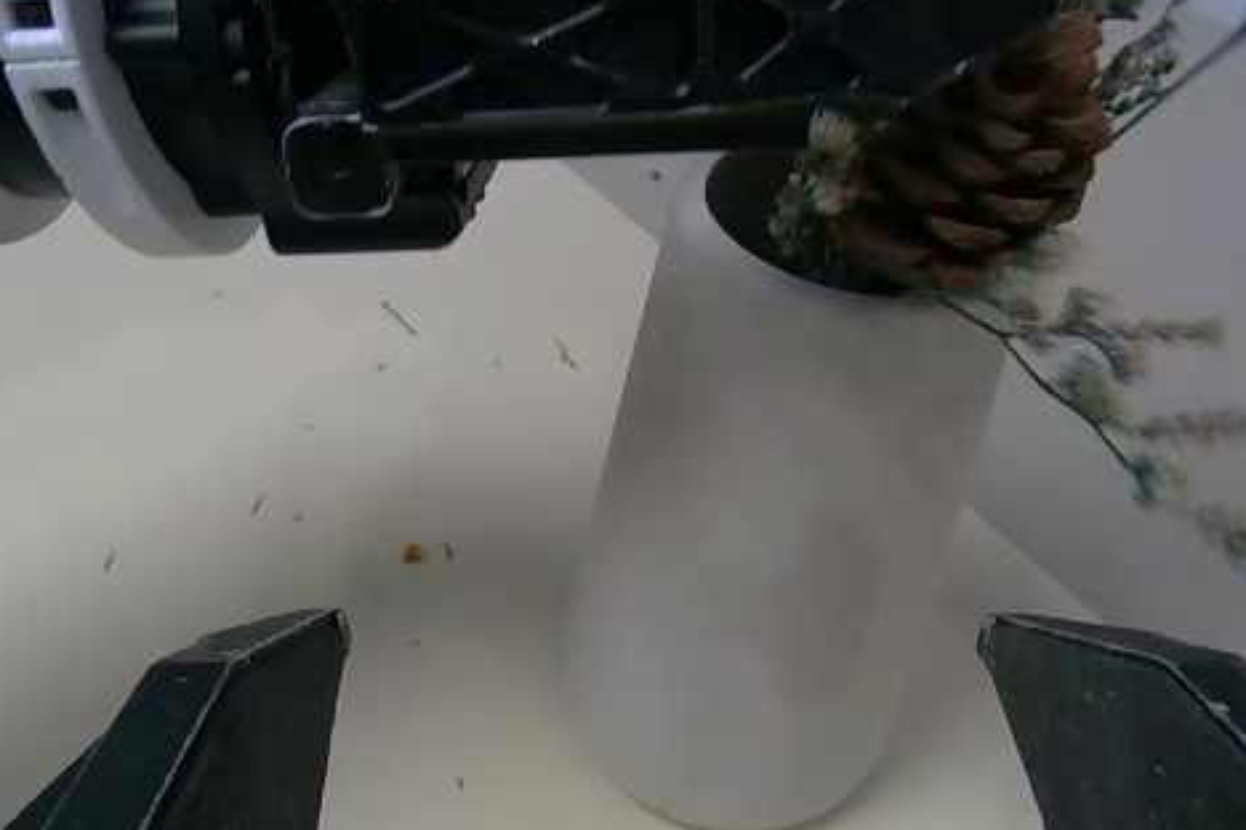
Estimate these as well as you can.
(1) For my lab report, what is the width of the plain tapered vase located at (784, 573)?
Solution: 7.0 centimetres
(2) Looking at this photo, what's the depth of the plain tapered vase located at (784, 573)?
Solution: 19.9 centimetres
